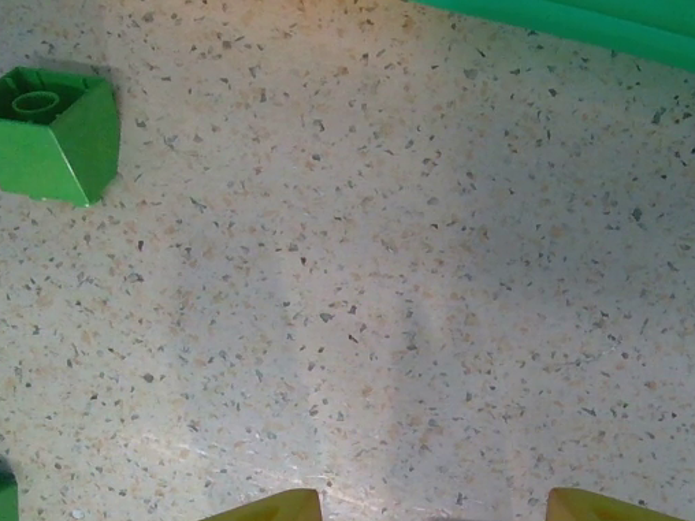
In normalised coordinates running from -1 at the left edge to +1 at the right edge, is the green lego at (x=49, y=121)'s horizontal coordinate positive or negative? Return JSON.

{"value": "negative"}

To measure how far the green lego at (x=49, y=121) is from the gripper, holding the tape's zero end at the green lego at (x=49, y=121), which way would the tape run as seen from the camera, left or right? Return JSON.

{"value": "right"}

